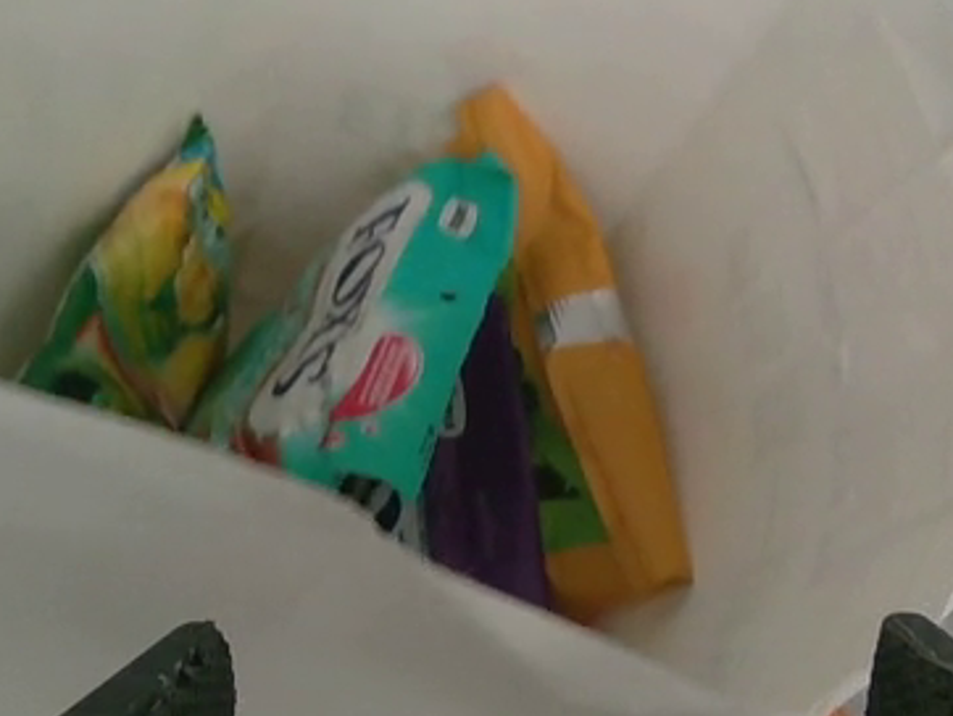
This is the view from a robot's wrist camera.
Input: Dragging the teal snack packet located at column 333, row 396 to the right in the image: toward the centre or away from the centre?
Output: toward the centre
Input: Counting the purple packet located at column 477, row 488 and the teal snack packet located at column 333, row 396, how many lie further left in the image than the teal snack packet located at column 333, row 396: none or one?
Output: none
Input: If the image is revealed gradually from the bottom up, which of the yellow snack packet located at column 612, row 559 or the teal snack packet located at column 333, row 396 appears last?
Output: the teal snack packet
